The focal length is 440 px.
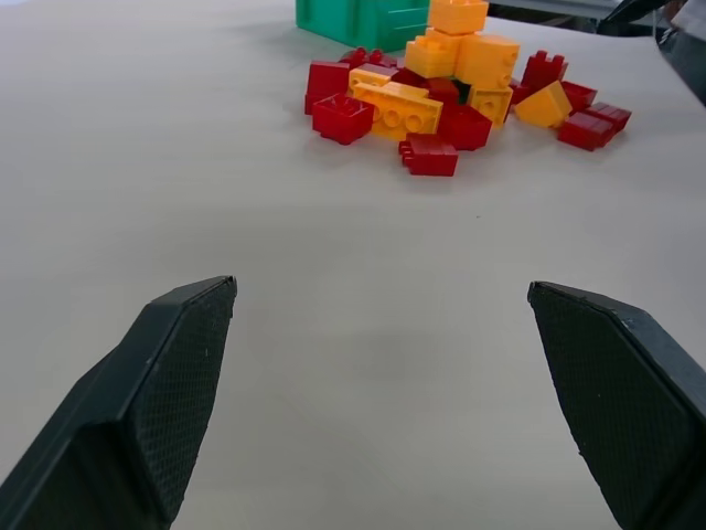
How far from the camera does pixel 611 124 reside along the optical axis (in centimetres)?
33.6

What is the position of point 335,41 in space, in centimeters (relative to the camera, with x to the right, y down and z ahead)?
(-2.0, -27.1, 51.9)

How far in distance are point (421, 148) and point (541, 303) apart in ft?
0.64

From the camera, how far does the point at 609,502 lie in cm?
7.1

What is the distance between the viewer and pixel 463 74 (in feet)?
1.02

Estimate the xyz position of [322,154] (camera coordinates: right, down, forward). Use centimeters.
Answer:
(-2.0, -7.5, 28.8)

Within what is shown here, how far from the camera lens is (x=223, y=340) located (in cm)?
9.5

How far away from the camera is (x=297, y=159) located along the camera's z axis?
0.28 metres

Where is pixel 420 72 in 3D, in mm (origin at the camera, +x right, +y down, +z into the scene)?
(50, -142, 315)

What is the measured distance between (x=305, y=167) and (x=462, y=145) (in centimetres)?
11.5

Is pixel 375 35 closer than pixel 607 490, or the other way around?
pixel 607 490

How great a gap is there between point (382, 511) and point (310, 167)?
0.21 m

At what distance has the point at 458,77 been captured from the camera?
0.32 metres

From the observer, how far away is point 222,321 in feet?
0.31

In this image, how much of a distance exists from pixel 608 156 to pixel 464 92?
119 millimetres

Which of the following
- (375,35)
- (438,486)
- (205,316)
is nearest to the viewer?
(205,316)

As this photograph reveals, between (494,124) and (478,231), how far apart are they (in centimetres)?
14.9

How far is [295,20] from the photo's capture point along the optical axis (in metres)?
0.59

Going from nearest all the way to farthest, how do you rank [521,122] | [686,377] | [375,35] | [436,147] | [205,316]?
[686,377] < [205,316] < [436,147] < [521,122] < [375,35]

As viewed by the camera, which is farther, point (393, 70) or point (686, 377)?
point (393, 70)

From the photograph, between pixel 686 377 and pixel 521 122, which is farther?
pixel 521 122

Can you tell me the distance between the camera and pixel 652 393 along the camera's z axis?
0.06m

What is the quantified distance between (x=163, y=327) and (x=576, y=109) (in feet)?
1.31
